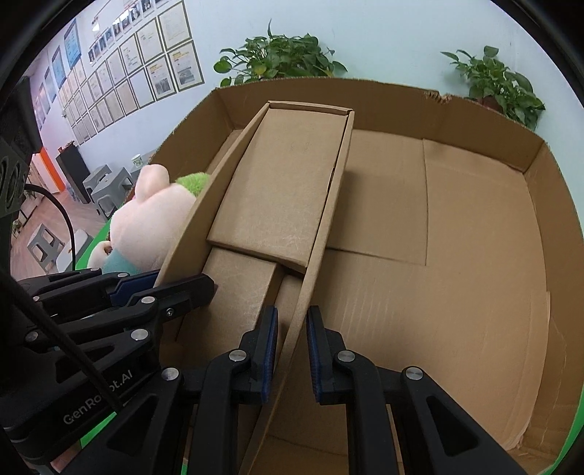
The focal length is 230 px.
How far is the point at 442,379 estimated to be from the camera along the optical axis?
12.5cm

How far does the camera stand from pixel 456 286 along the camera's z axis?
15.5 cm

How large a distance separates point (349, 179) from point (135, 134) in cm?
202.5

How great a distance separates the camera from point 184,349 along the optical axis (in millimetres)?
120

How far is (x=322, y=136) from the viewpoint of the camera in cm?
15.3

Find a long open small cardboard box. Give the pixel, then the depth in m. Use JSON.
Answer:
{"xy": [288, 183], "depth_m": 0.143}

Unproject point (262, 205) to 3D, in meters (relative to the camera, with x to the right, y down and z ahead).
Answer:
(-0.018, -0.029, 0.140)

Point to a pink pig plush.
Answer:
[146, 219]

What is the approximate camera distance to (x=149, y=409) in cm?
4.5

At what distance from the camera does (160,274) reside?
112mm

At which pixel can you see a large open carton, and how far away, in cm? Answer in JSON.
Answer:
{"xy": [475, 227], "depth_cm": 17.2}

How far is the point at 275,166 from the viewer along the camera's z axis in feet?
0.487

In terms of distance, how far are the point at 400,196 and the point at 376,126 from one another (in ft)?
0.352

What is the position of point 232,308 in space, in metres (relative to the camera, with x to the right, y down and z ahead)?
(-0.034, 0.034, 0.126)

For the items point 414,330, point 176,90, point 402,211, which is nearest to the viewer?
point 414,330

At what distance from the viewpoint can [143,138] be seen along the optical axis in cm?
140.1

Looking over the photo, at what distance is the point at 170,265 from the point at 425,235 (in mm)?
207

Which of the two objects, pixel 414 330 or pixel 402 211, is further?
pixel 402 211

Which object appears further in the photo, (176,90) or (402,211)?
(176,90)

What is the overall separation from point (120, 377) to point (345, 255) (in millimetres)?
177
